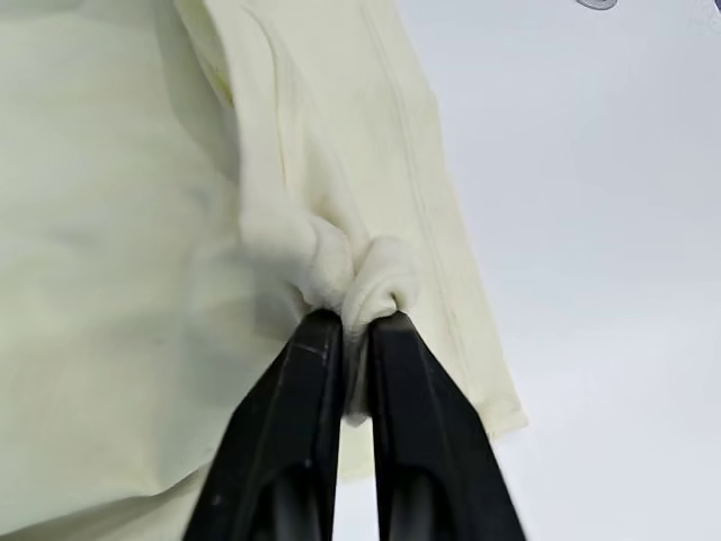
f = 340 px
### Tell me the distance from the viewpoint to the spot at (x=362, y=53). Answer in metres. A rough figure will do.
0.18 m

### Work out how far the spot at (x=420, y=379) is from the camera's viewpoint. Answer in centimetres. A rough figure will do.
6 cm

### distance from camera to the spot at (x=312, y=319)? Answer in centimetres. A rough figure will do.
8 cm

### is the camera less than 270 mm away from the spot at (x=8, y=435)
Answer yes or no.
Yes

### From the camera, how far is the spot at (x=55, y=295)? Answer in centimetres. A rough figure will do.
12 cm

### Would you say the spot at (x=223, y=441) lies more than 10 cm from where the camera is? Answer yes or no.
No

